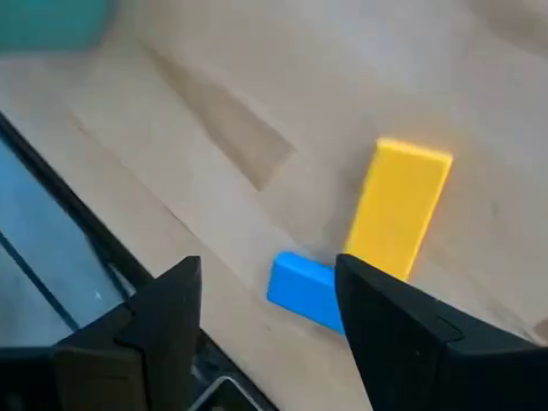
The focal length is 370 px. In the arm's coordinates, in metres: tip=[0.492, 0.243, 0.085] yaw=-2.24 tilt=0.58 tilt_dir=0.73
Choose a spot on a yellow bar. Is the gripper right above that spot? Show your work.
Yellow bar: pixel (399, 206)
Spot straight below the gripper: (353, 208)
Offset right in the image ~ 0.021 m
Offset up in the image ~ 0.007 m
Image right, in the arm's axes = (cos(yaw), sin(yaw)) = (cos(-2.24), sin(-2.24)) = (-0.620, -0.784)
Image up, in the arm's axes = (-sin(yaw), cos(yaw)) = (0.784, -0.620)
Move = offset right * image right + offset up * image up = 0.021 * (-0.620, -0.784) + 0.007 * (0.784, -0.620) = (-0.008, -0.021) m
Target = tip + move = (0.492, 0.243) + (-0.008, -0.021) = (0.484, 0.222) m
Distance to move = sqrt((-0.008)**2 + (-0.021)**2) = 0.022 m
Lined up (within 0.02 m)? 0.022 >= 0.02, so no
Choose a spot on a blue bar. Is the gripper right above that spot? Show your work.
Blue bar: pixel (305, 289)
Spot straight below the gripper: (353, 208)
Offset right in the image ~ -0.016 m
Offset up in the image ~ -0.039 m
Image right, in the arm's axes = (cos(yaw), sin(yaw)) = (cos(-2.24), sin(-2.24)) = (-0.620, -0.784)
Image up, in the arm's axes = (-sin(yaw), cos(yaw)) = (0.784, -0.620)
Move = offset right * image right + offset up * image up = -0.016 * (-0.620, -0.784) + (-0.039) * (0.784, -0.620) = (-0.021, 0.037) m
Target = tip + move = (0.492, 0.243) + (-0.021, 0.037) = (0.471, 0.280) m
Distance to move = sqrt((-0.021)**2 + 0.037**2) = 0.043 m
Lined up (within 0.02 m)? 0.043 >= 0.02, so no
